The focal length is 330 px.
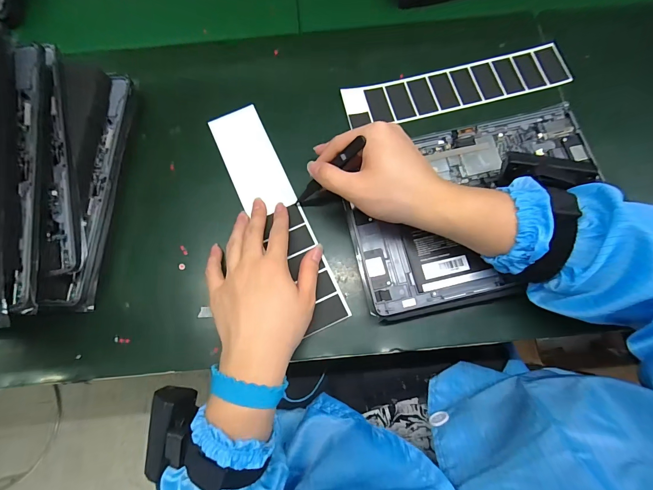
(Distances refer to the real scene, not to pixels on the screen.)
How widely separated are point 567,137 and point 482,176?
0.103 metres

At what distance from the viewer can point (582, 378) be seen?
281 mm

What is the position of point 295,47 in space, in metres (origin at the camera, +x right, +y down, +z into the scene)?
(-0.037, -0.238, 0.395)

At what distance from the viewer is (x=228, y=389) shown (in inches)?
10.20

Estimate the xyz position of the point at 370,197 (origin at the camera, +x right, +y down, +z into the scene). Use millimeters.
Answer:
(37, -39, 270)

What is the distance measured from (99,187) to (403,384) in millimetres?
423

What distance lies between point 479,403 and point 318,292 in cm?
18.7

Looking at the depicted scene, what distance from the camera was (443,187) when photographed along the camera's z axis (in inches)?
10.41

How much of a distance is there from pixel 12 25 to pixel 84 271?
380 millimetres

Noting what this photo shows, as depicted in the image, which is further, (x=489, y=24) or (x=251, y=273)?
(x=489, y=24)

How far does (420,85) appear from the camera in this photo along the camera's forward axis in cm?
39.2

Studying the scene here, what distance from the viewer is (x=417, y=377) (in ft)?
1.430

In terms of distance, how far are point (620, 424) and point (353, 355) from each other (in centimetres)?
20.0

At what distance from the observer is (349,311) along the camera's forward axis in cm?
32.5

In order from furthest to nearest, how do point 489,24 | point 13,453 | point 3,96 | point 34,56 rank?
point 13,453
point 489,24
point 34,56
point 3,96

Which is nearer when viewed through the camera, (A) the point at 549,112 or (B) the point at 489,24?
(A) the point at 549,112

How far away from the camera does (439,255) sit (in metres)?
0.312

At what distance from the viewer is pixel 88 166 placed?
338mm

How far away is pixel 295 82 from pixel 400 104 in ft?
0.429

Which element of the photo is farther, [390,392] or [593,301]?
[390,392]

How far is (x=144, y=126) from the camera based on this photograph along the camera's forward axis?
1.263ft

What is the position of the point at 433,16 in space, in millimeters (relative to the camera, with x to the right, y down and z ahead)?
(138, -295, 421)

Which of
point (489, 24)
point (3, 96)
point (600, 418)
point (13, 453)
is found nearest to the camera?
point (600, 418)
